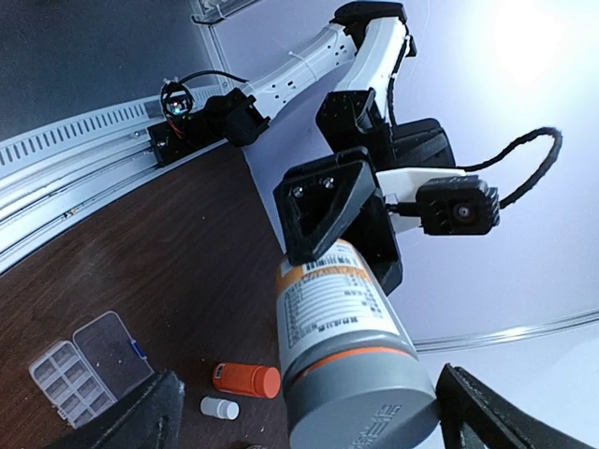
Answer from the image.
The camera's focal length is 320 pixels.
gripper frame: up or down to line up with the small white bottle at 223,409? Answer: down
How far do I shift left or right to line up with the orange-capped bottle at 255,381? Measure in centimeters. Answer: left by 7.8
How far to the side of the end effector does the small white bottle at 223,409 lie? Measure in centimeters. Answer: left by 12.7
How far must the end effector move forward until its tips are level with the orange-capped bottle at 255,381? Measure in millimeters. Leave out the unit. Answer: 245
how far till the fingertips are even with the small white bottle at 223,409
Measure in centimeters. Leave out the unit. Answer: 20.7
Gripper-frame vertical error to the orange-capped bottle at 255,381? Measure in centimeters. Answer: down by 31.4
